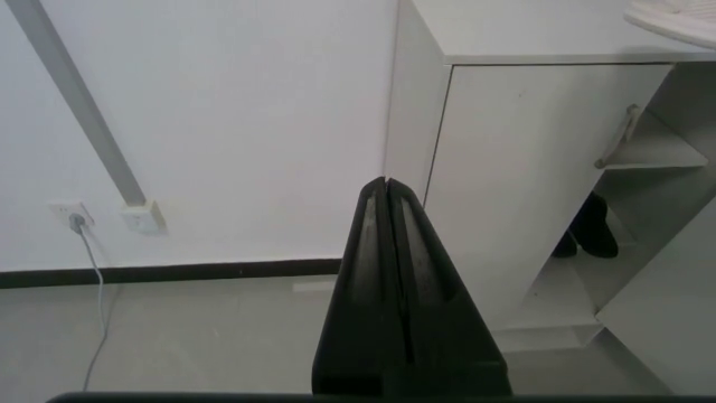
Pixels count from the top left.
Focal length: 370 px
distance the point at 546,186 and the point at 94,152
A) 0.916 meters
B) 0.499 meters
A) 0.916 meters
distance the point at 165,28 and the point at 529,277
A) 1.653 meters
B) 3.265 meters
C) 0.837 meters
C) 0.837 meters
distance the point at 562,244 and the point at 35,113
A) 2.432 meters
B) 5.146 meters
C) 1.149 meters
C) 1.149 meters
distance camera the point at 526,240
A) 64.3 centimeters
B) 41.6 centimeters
A) 64.3 centimeters
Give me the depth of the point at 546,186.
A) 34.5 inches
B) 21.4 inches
B) 21.4 inches
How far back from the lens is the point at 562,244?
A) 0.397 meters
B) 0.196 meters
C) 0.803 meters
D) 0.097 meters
C) 0.803 meters
